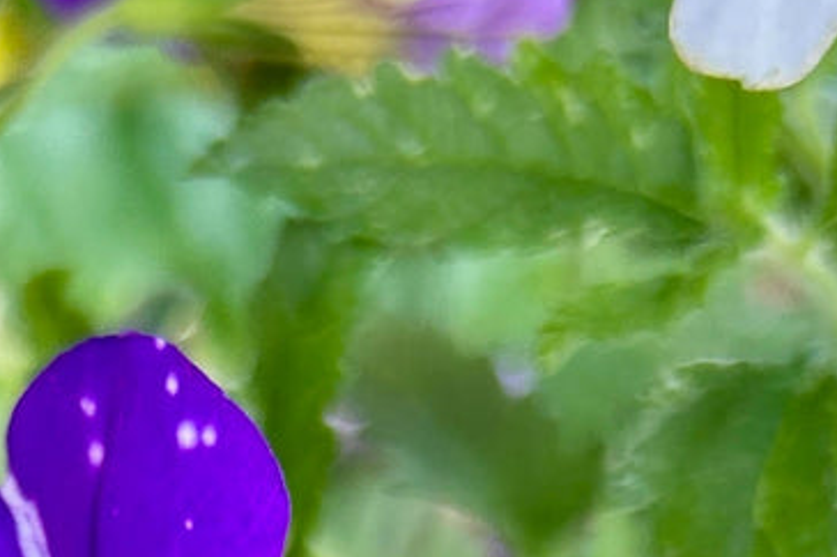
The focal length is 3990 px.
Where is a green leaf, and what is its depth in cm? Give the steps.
Location: (481, 155)
Endpoints: (221, 150), (695, 166)
Span in the image = √((695 - 221)² + (166 - 150)²) = 474 px
True span ≈ 2.3 cm
Distance = focal length · true span / span in the image = 3990 · 2.3 / 474 = 19.4 cm
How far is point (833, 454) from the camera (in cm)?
19.3
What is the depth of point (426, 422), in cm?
22.9
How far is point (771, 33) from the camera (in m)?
0.176
